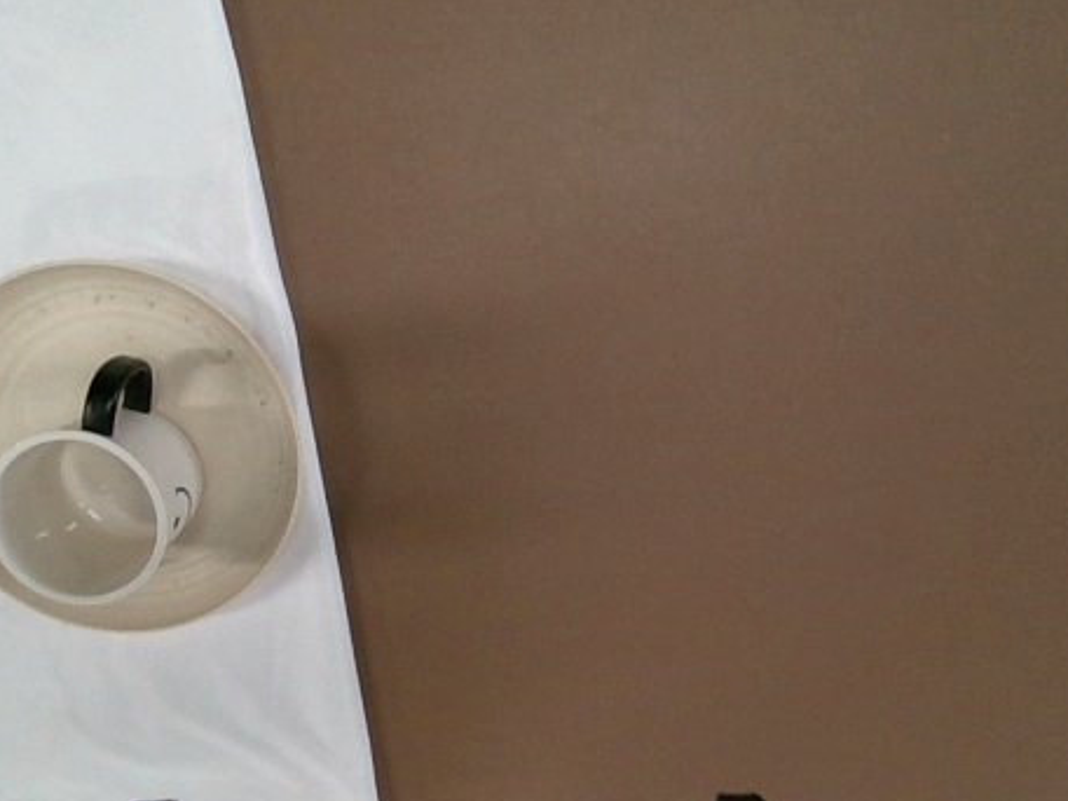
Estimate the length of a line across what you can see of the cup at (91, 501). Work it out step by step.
Physical size: about 11.9 cm
Opposite edges: (10, 575), (176, 427)
Size in the image = sqrt((176 - 10)^2 + (575 - 427)^2) = 222 px
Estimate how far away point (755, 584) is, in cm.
59.8
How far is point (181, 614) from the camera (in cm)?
56.9
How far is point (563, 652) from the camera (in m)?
0.608
